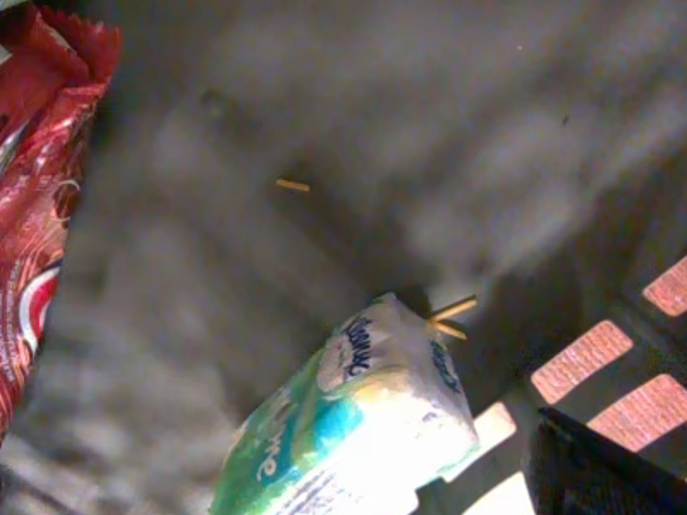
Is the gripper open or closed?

Can't tell from this view

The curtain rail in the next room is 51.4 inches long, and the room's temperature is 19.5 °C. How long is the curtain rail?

The curtain rail is 51.4 inches long.

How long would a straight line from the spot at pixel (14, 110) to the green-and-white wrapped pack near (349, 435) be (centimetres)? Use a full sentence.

The 3D distance between the spot at pixel (14, 110) and the green-and-white wrapped pack near (349, 435) comes to 10.8cm.

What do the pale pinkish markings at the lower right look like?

Rounded rectangular patches

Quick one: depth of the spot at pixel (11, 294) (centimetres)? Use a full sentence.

The camera is separated from the spot at pixel (11, 294) by 15.2cm.

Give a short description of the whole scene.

A shiny red packet lies along the left edge of a dark grey surface, and a green, blue and white wrapped pack is near the bottom centre. A few thin yellowish sticks are scattered about. At the lower right there are pale pinkish patches and a dark object.

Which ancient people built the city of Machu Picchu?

The Inca built Machu Picchu.

